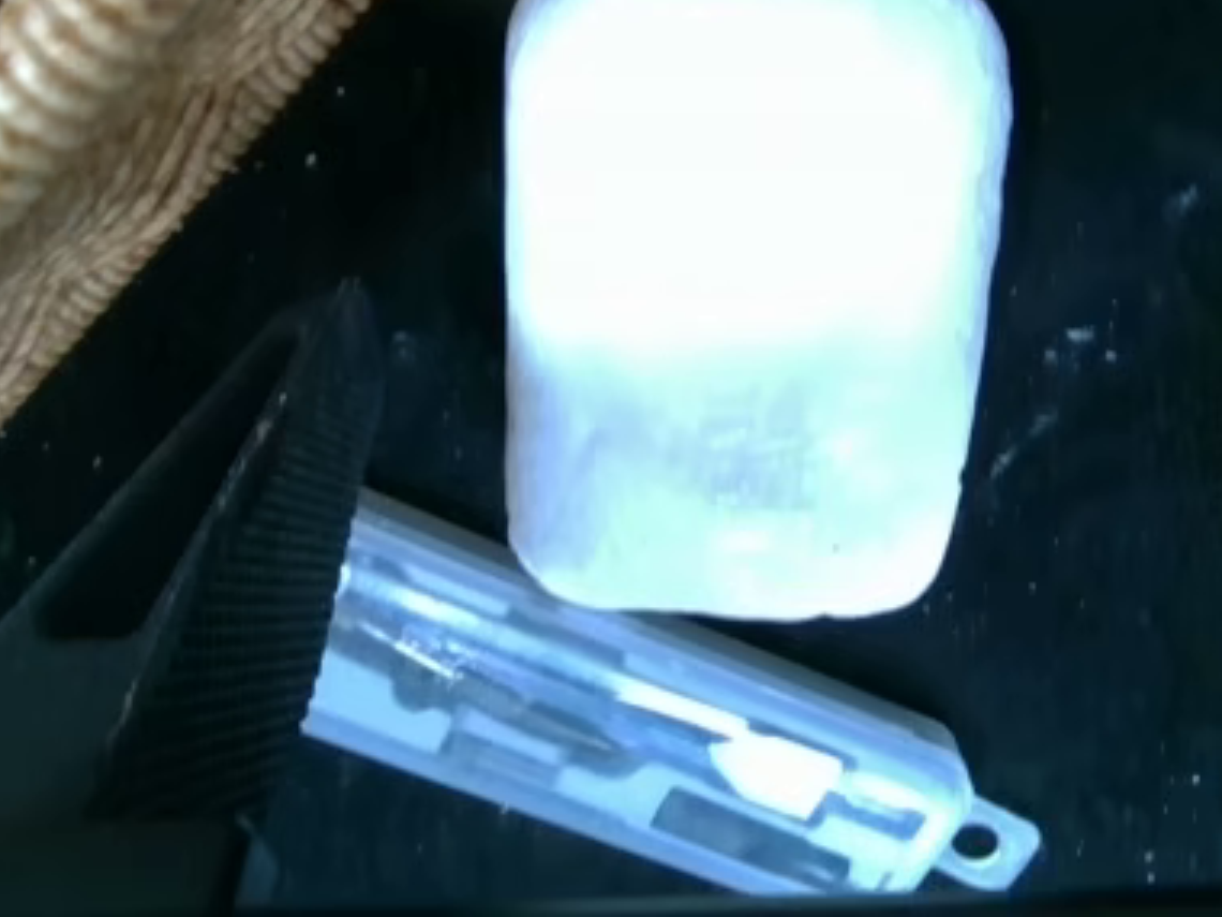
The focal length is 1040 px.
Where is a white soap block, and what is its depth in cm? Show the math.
Position in the image: (757, 101)
Endpoints: (510, 271), (986, 295)
Span in pixels = √((986 − 510)² + (295 − 271)²) = 477 px
True span ≈ 5.8 cm
Depth = focal length × true span / span in pixels = 1040 × 5.8 / 477 = 12.6 cm
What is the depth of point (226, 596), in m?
0.082
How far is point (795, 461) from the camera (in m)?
0.131
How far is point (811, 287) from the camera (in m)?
0.124
